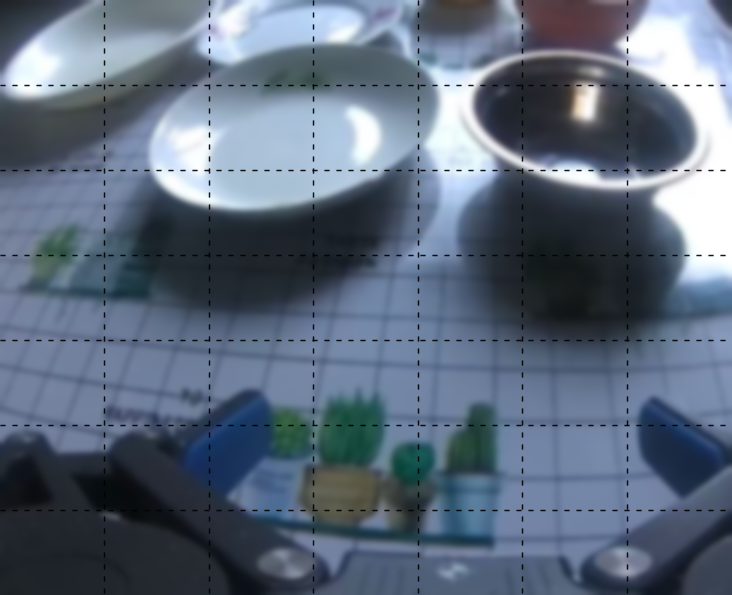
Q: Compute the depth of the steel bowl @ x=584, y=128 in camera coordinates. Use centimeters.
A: 30.4cm
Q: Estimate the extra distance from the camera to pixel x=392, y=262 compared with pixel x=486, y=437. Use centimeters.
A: 6.1cm
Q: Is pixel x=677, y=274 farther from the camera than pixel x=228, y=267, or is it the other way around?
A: Pixel x=228, y=267
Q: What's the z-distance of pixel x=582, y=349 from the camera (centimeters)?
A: 23.1cm
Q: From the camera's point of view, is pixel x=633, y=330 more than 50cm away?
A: No
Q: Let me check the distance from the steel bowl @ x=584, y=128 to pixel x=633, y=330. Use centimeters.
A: 13.7cm
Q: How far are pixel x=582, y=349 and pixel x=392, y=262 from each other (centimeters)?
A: 10.0cm
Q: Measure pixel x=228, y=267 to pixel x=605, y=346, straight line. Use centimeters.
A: 18.8cm
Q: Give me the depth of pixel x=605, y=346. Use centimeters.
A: 23.0cm
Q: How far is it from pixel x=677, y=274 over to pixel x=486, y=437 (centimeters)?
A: 12.7cm
